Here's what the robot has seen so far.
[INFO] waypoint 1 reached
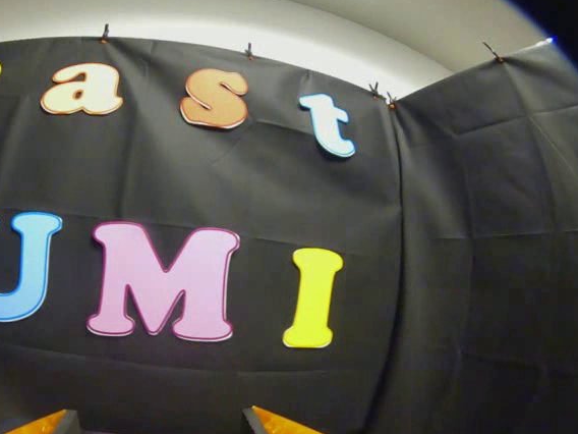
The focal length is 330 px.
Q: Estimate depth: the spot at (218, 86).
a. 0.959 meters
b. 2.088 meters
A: a
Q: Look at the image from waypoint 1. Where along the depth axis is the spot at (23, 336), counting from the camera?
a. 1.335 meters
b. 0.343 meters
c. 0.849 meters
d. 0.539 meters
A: d
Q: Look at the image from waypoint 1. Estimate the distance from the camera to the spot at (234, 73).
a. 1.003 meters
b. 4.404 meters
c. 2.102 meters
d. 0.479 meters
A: a
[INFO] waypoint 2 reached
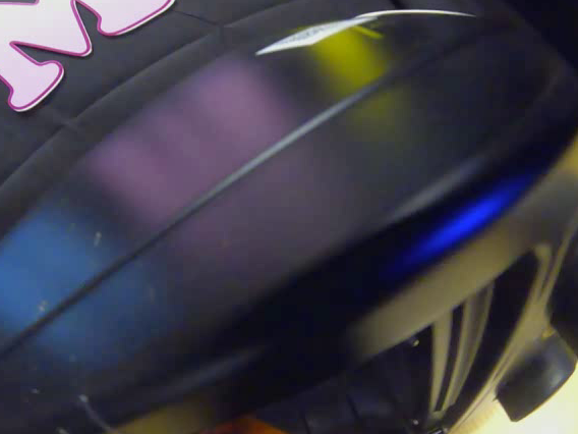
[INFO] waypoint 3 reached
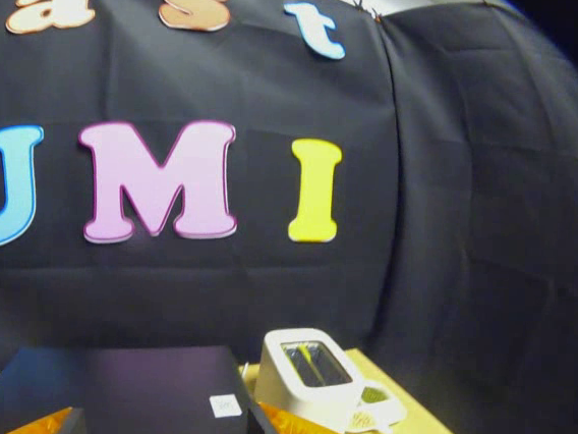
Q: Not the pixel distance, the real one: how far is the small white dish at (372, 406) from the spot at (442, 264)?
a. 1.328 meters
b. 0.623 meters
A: b
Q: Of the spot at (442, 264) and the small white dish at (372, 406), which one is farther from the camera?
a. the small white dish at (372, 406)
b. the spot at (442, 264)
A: b
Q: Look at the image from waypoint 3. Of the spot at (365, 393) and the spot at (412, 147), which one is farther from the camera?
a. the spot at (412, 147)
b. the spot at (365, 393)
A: a
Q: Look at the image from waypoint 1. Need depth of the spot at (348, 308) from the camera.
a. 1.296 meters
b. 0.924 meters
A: b
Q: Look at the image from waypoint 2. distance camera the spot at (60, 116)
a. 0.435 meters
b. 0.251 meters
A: a
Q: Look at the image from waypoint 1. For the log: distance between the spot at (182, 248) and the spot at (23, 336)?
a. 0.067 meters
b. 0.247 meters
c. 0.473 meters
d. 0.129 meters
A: c
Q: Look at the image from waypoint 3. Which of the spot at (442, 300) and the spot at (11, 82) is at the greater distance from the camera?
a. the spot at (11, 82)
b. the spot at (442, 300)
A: b
